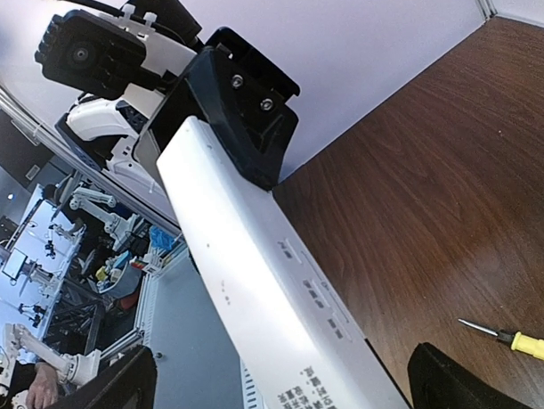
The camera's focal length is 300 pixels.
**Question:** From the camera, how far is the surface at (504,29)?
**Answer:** Around 17 inches.

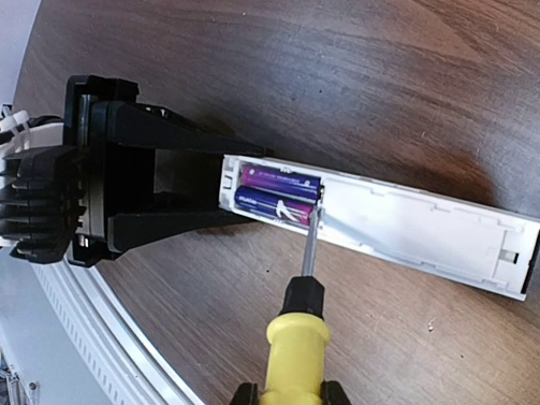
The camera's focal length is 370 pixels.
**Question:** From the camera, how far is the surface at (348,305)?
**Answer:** Around 7 inches.

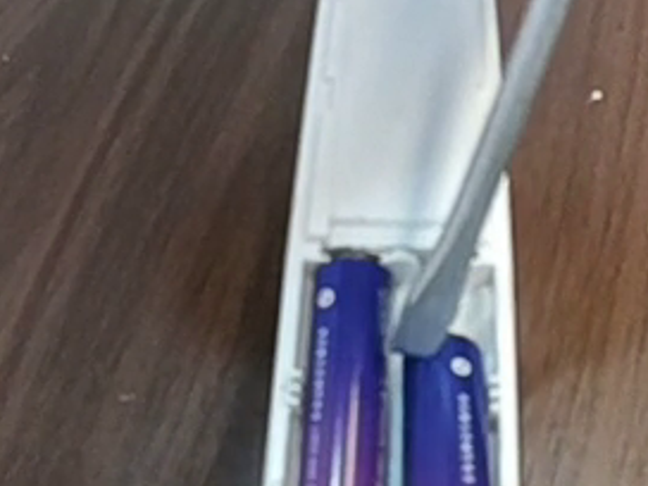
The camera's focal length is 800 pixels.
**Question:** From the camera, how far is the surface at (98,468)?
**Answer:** Around 5 inches.

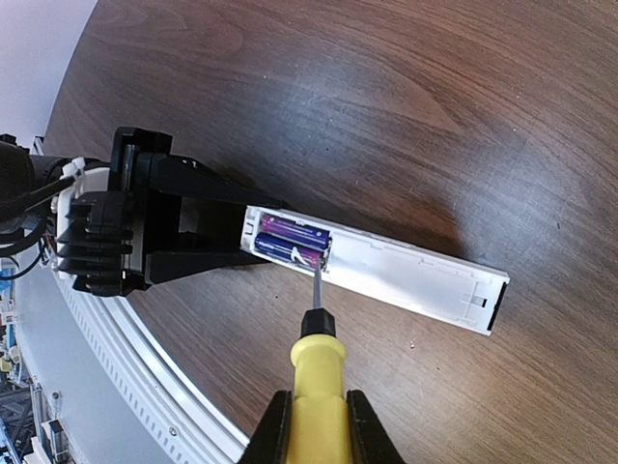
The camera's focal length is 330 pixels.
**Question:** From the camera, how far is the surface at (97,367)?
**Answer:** Around 13 inches.

